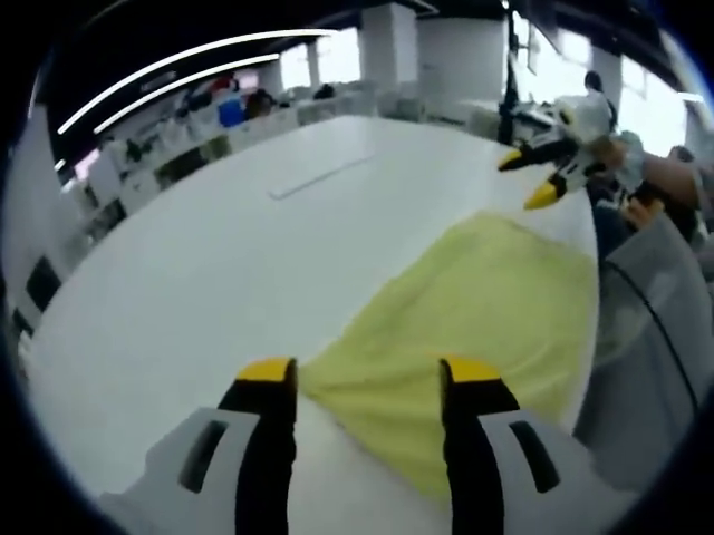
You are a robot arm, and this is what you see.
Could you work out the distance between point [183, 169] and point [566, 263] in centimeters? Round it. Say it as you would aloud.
three hundred thirty-five centimetres

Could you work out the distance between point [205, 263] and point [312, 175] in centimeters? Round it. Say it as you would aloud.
thirty-one centimetres

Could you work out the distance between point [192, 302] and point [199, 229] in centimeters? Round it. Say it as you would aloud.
twenty-one centimetres

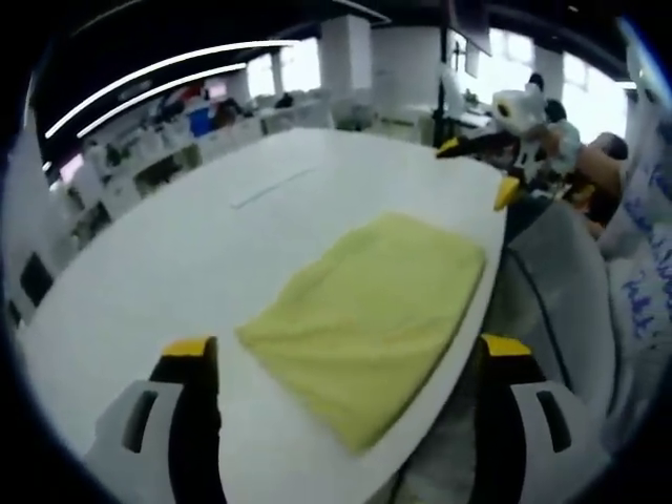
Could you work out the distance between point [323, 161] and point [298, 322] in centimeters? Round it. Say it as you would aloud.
fifty-nine centimetres

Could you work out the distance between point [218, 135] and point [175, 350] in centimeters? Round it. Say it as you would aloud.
two hundred forty-seven centimetres

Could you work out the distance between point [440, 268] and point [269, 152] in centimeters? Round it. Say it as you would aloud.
eighty-three centimetres

